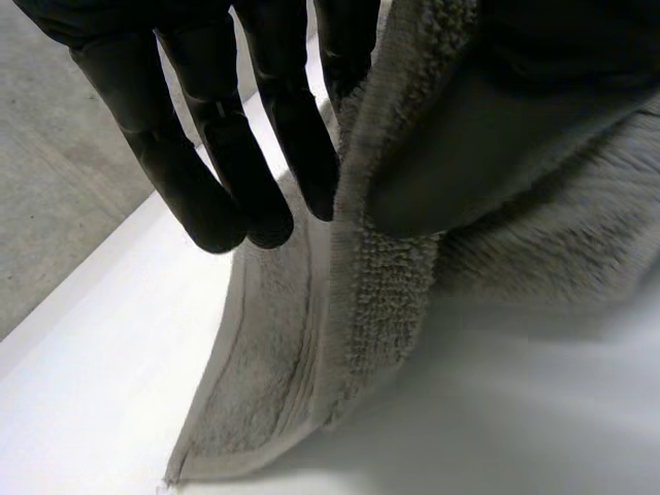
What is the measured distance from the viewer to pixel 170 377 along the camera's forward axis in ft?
0.78

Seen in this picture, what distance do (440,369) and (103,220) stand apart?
59.8 centimetres

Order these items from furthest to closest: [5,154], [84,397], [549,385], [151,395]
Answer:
[5,154], [84,397], [151,395], [549,385]

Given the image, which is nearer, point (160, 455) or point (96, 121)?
point (160, 455)

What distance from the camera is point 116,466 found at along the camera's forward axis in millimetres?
207

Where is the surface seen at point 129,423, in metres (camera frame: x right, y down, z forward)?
(-0.114, 0.098, 0.227)

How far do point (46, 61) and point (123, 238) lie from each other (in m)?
0.26

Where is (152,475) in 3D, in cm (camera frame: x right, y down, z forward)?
(-8.5, 10.7, 19.0)

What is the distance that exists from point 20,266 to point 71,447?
41.5 centimetres

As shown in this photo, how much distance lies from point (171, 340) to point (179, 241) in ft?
0.48

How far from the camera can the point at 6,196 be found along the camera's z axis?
53.0 centimetres

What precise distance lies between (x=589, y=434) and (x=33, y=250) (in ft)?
2.15

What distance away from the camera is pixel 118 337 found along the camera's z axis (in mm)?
314

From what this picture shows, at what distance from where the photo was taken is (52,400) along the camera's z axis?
0.993 ft

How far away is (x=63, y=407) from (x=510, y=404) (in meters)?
0.30

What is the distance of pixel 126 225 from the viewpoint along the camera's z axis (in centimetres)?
58.9

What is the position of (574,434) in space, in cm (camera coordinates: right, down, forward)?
(7.6, 5.7, 12.5)

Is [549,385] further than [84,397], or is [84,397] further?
[84,397]

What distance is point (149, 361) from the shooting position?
262mm

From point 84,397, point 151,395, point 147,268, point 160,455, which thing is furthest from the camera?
point 147,268

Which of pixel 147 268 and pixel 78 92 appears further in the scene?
pixel 78 92

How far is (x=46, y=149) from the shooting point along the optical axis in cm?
55.3

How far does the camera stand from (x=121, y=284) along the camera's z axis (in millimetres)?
403
